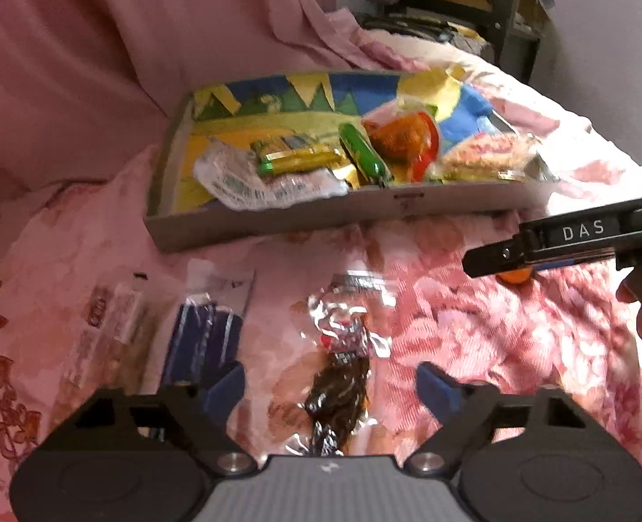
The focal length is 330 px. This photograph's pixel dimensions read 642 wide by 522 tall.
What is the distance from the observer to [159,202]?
225 mm

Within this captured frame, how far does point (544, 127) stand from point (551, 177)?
0.171m

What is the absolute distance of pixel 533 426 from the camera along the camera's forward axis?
0.061m

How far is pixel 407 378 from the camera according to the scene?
0.171 metres

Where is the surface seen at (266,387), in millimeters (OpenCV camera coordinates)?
(-29, 66, 163)

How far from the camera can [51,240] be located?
0.216m

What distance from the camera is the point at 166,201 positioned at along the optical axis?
238mm

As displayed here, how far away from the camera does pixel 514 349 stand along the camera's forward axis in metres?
0.181

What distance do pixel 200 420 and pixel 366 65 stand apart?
20.50 inches

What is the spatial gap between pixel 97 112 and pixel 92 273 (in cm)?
26.5

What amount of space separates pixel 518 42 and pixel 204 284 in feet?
6.482

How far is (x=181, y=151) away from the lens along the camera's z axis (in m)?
0.296

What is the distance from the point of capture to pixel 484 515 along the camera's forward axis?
0.123 ft

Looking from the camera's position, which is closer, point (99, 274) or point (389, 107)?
point (99, 274)

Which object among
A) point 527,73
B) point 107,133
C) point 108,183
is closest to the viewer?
point 108,183

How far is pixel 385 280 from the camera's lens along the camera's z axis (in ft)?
0.696

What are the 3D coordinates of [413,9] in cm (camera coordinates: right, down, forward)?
(24.4, -69.9, 68.4)

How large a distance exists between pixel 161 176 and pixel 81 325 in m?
0.143

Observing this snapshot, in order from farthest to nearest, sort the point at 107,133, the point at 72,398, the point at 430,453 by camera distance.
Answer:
the point at 107,133 > the point at 72,398 > the point at 430,453

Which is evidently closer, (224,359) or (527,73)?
(224,359)

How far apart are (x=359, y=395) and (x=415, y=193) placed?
142mm

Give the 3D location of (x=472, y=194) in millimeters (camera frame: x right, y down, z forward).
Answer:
(118, -54, 235)

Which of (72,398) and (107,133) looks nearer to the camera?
(72,398)
